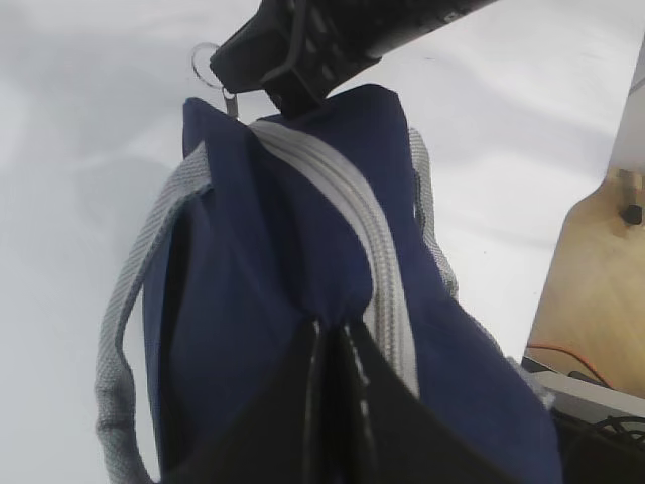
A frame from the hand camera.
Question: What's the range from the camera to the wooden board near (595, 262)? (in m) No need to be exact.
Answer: 1.44 metres

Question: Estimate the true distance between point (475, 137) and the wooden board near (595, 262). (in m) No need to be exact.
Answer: 1.19 metres

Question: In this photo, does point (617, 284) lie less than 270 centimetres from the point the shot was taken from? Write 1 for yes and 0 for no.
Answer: 1

